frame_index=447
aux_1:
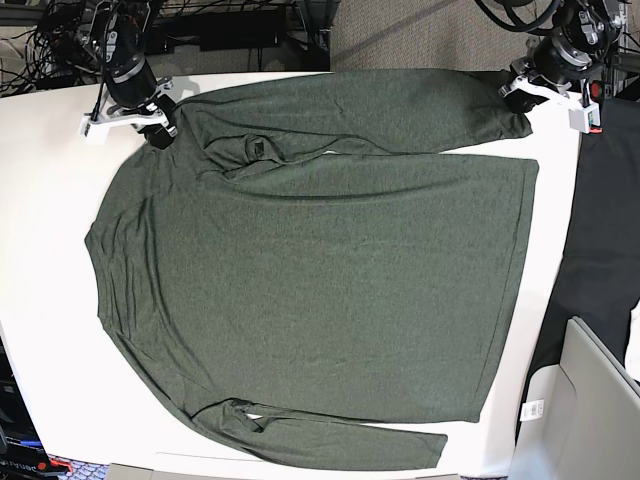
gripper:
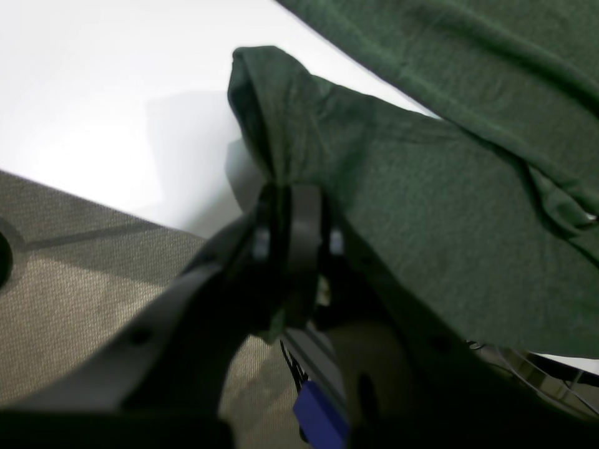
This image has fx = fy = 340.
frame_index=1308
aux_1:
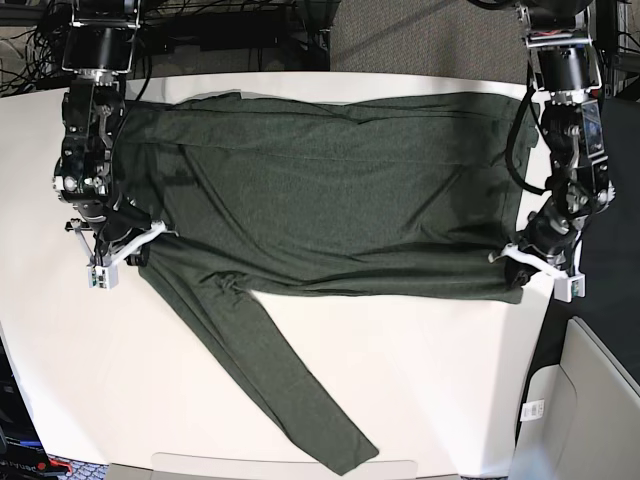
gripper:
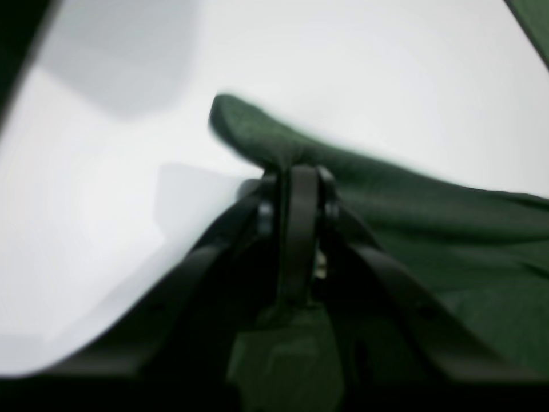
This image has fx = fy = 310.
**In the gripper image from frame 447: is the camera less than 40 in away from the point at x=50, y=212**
yes

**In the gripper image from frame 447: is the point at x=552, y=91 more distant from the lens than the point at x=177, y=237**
no

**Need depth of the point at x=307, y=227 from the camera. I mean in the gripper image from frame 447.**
3.7 in

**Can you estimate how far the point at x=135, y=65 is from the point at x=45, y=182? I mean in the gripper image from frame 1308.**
3.3 in

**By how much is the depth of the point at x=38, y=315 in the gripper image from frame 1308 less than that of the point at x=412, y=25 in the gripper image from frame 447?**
1.4 in

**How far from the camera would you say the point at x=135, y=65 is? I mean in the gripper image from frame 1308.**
7.6 in

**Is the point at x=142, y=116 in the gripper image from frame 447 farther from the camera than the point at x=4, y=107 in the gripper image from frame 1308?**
no

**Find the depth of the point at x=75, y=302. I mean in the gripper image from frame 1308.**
6.4 in

